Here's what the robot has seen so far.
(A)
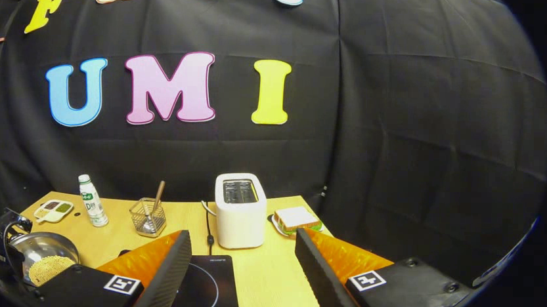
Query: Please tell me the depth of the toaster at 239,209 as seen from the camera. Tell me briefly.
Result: I'd say 472 millimetres.
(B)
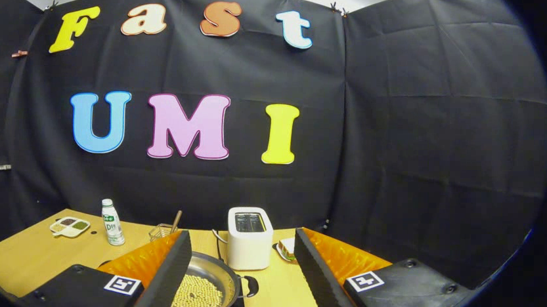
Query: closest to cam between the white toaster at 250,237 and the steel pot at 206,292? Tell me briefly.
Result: The steel pot is closer to the camera.
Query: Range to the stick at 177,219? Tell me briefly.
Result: Approximately 650 millimetres.
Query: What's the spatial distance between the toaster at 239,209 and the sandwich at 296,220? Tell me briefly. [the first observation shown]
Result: It comes to 201 millimetres.
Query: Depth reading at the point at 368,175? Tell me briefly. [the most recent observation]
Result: Somewhere near 980 millimetres.
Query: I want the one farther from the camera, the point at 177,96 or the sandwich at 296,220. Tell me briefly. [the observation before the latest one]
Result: The point at 177,96 is the farther one.
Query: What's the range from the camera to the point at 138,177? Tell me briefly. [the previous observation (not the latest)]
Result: Estimated at 784 millimetres.
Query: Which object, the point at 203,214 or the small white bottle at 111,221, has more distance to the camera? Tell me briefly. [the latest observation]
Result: The farther one is the point at 203,214.
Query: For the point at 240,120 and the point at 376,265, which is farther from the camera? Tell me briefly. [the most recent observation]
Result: The point at 240,120.
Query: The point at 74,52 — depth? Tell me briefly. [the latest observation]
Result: 563 millimetres, roughly.
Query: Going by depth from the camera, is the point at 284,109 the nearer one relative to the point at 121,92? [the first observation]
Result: no
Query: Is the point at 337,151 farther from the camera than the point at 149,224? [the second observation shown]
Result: yes
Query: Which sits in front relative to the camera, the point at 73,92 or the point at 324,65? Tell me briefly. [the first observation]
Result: The nearer one is the point at 73,92.
